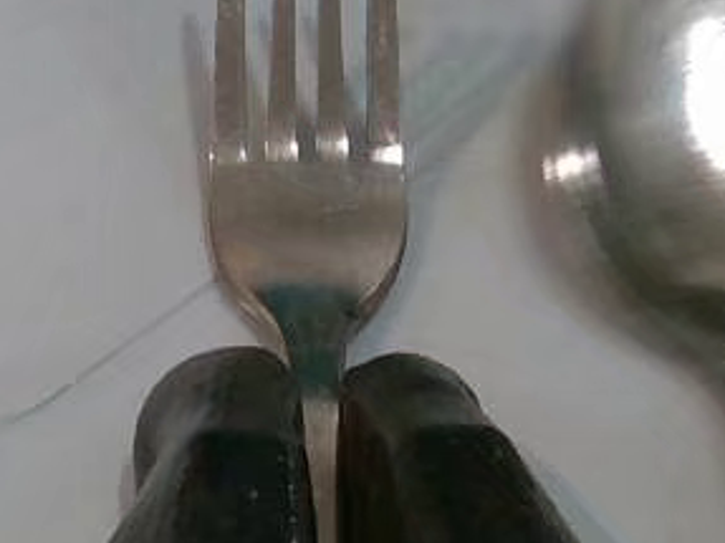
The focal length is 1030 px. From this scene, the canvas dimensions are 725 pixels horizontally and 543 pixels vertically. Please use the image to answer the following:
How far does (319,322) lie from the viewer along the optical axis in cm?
11.7

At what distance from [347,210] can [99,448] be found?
1.70 inches

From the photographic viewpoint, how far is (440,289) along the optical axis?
116 mm

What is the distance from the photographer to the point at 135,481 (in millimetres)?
98

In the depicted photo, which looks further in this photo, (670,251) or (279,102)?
(279,102)

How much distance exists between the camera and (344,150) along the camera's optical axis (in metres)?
0.132

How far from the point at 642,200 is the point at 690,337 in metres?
0.016

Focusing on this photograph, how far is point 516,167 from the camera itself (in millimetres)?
127

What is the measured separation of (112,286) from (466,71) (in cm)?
5.5

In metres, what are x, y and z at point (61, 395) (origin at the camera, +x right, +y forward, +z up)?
(-0.031, 0.104, -0.013)

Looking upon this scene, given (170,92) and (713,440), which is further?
(170,92)

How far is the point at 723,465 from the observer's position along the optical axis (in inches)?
4.15

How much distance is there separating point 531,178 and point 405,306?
23mm

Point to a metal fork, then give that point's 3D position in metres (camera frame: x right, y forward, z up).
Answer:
[306, 213], at (-0.007, 0.125, 0.007)

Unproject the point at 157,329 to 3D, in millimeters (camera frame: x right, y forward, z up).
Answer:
(-22, 110, -6)

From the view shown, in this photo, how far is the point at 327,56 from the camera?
145 millimetres

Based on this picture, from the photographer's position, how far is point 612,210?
12.0cm
